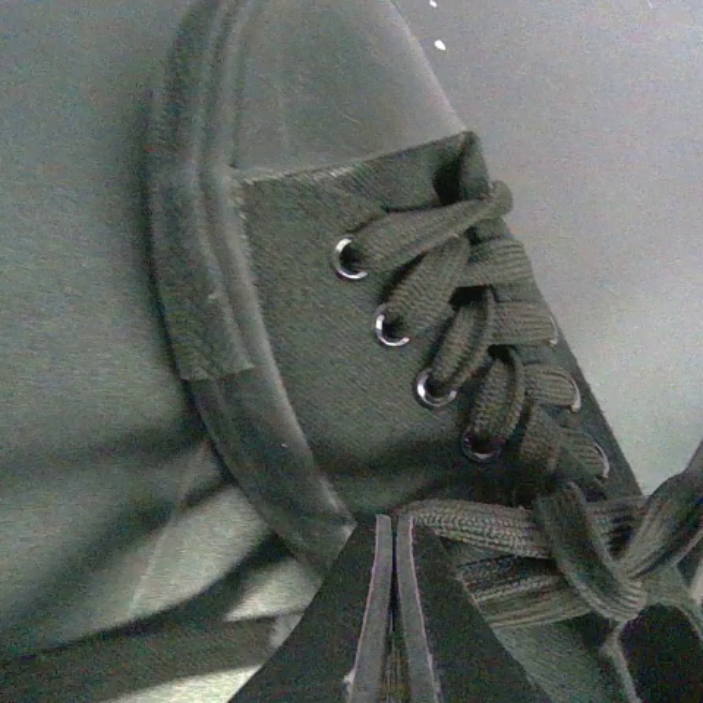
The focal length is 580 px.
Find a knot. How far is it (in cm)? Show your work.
Position in the image: (595, 563)
Opposite edges: (548, 496), (627, 620)
Span in pixels = sqrt((627 - 548)^2 + (620 - 496)^2) = 147 px
True span: about 2.5 cm
Depth = focal length * true span / span in pixels = 580 * 2.5 / 147 = 9.9 cm
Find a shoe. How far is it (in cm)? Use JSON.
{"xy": [315, 337], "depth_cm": 11.3}
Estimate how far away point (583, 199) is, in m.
0.274
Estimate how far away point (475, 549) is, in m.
0.103
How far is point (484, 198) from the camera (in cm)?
12.5
